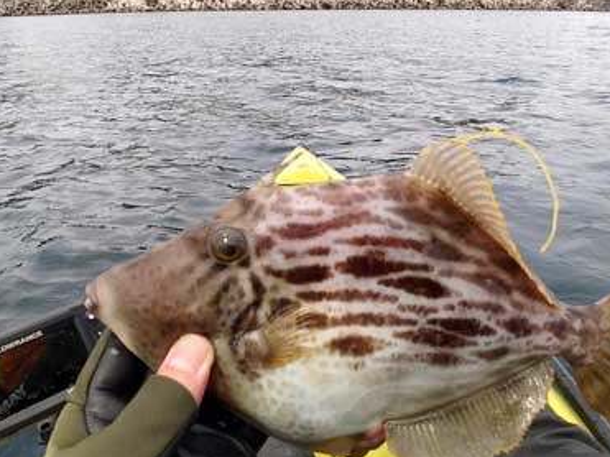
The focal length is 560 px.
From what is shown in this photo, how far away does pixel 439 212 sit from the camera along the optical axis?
1.92 metres

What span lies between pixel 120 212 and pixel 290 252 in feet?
32.0

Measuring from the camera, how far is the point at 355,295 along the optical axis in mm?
1832

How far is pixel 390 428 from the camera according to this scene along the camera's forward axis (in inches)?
79.7

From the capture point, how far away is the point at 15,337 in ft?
10.9

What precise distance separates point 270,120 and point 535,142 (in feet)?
26.1

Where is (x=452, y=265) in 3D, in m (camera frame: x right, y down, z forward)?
(0.51, 0.13, 1.89)

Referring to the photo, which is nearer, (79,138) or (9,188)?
(9,188)

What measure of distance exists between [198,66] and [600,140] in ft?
74.4

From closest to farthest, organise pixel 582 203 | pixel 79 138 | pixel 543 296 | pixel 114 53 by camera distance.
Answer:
1. pixel 543 296
2. pixel 582 203
3. pixel 79 138
4. pixel 114 53

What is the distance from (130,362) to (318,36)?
51251 mm

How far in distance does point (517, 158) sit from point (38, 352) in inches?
472

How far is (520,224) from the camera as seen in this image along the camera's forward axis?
9320 millimetres

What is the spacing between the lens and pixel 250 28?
60.5m

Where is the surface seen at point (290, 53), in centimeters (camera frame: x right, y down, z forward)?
(-86, -1144, 3785)

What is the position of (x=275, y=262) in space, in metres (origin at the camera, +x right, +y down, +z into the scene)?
(-0.09, 0.11, 1.85)

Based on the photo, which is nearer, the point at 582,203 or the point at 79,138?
the point at 582,203

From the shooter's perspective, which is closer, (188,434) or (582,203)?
(188,434)

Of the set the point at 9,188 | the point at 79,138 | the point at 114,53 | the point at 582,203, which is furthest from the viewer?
the point at 114,53

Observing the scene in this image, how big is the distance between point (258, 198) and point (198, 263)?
30 centimetres

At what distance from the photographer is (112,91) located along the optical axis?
24.6 metres

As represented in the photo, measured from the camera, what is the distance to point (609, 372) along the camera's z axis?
199 cm

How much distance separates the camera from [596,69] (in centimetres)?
2844
